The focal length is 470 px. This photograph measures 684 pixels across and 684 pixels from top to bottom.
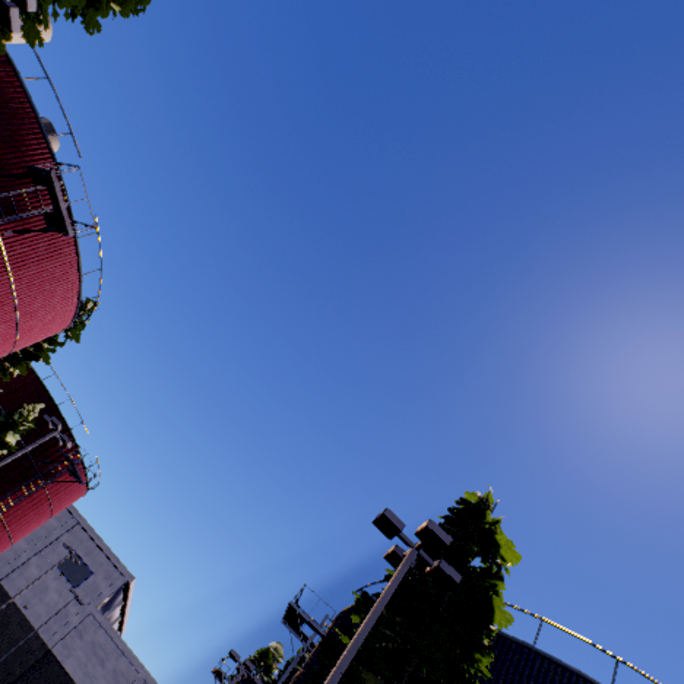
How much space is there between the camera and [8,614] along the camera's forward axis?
1931 inches

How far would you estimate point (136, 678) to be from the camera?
4971cm

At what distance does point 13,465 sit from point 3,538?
6136 millimetres

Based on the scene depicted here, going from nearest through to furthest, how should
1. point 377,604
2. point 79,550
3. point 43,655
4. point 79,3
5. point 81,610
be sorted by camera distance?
point 377,604 < point 79,3 < point 43,655 < point 81,610 < point 79,550

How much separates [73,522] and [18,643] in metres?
13.7

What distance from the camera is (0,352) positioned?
2151 centimetres

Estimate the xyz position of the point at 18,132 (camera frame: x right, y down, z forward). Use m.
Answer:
(-12.36, -7.94, 16.97)

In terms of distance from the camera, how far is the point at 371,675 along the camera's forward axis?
1091 cm

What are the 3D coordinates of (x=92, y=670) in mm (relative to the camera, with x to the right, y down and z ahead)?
(-27960, 36752, 49007)

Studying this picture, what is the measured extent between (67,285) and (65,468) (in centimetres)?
1877

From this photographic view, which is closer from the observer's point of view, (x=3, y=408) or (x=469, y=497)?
(x=469, y=497)

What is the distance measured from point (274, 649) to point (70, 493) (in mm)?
23926

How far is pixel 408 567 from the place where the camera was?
38.2 ft

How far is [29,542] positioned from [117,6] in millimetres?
61268

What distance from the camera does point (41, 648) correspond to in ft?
158

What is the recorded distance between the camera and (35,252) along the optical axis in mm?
18616

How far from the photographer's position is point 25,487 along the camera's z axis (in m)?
30.7

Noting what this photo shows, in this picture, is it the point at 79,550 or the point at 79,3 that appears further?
the point at 79,550

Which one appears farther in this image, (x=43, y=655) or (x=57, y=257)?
(x=43, y=655)

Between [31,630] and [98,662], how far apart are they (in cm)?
841

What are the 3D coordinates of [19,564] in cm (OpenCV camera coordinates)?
(-3868, 2676, 5206)

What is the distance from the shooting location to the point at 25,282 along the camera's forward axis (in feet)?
62.1

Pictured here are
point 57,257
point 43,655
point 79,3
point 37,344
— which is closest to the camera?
point 79,3
